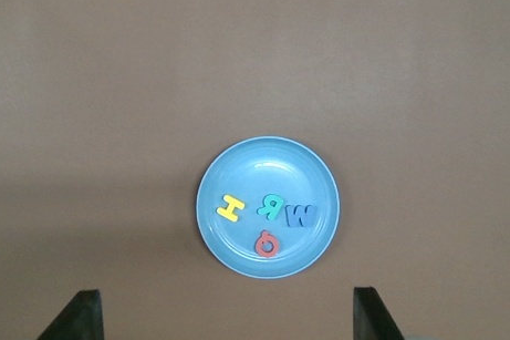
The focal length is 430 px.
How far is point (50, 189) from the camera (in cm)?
60.4
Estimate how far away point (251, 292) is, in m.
0.615
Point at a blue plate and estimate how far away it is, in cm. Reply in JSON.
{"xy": [268, 205], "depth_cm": 60.6}
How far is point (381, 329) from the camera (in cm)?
11.8
